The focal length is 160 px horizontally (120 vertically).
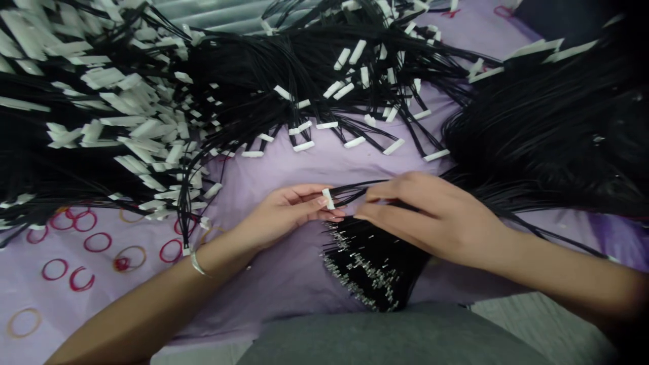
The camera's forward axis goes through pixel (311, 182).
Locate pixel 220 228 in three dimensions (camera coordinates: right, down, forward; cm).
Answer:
(-12.7, 8.5, 22.2)

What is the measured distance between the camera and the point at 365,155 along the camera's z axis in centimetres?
23.5

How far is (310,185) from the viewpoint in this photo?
196mm

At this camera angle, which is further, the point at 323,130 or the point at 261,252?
the point at 323,130

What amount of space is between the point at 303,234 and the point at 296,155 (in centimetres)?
15.0

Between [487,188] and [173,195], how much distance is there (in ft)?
1.170

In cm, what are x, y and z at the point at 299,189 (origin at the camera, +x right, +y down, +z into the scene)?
(-1.4, 1.1, 19.2)

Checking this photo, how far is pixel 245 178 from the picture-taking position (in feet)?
0.767

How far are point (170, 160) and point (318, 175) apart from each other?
18.0 cm

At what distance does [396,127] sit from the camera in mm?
244

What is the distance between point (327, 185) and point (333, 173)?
0.140 ft

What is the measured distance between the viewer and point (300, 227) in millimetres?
210

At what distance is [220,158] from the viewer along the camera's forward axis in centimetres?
24.9

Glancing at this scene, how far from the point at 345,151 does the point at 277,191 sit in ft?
0.419

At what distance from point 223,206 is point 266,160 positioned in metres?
0.107

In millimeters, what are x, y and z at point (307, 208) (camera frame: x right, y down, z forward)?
(-4, 39, 175)

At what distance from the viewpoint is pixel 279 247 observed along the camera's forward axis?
21.1 centimetres

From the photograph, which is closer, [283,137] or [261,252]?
[261,252]

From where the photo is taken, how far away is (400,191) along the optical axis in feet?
0.361

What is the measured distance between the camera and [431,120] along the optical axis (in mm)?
237
